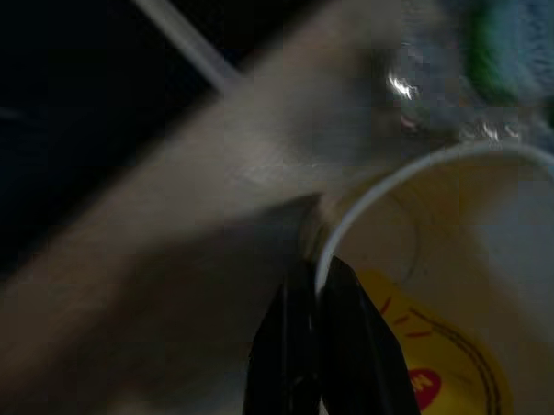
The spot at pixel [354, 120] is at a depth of 7.1 inches.
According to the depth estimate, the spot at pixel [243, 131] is 6.6 inches from the camera.
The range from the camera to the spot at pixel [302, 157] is 6.9 inches.
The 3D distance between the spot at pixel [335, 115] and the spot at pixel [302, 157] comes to 1.1 inches.
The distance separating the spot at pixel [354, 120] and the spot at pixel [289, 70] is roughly 1.5 inches.
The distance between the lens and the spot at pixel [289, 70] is 6.8 inches.
